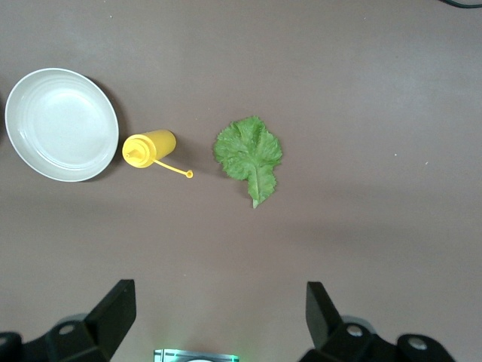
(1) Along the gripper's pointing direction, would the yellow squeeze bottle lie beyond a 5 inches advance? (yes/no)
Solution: yes
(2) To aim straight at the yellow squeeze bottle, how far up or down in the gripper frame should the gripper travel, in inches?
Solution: up by 3.0 inches
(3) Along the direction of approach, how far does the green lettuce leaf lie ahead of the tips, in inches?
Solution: 14.9 inches
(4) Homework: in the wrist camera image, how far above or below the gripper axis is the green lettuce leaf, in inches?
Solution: up by 2.8 inches
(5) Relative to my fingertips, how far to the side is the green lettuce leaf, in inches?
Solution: right by 1.0 inches
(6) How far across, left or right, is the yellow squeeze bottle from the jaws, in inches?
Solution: left by 4.8 inches
